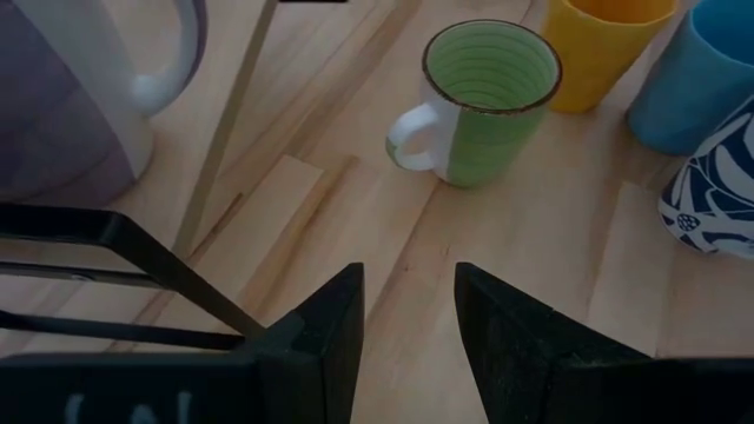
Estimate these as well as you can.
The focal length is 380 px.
The white handle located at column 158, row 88 stays put while the green mug located at column 490, row 64 is moved to it. Is that move closer to the camera or farther from the camera? -> Closer
Considering only horizontal position, should the ribbed purple ceramic mug located at column 79, row 104 be moved right or left to be centred in the frame? -> Right
Judging by the photo, is the green mug located at column 490, row 64 more to the left or more to the right than the ribbed purple ceramic mug located at column 79, row 104? -> Right
In the picture, would the white handle be moved right or left to get to the green mug located at column 490, row 64? -> Right
Taking the ribbed purple ceramic mug located at column 79, row 104 as the reference, is the green mug located at column 490, row 64 closer or farther from the camera's point of view? -> Farther
Is the green mug located at column 490, row 64 under 18 centimeters across? Write 1 for yes and 0 for no. -> 1
